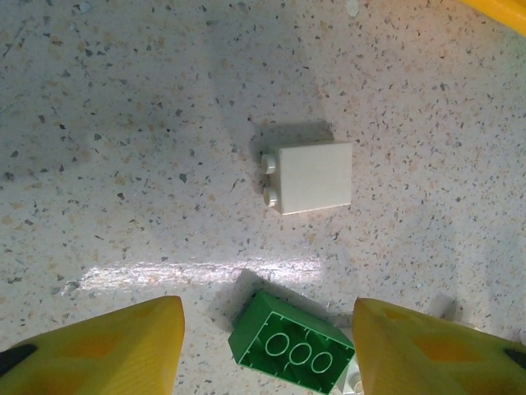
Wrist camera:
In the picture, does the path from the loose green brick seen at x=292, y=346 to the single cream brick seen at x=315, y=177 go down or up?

up

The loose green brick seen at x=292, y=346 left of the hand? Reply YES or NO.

NO

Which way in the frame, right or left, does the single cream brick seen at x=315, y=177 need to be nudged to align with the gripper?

left

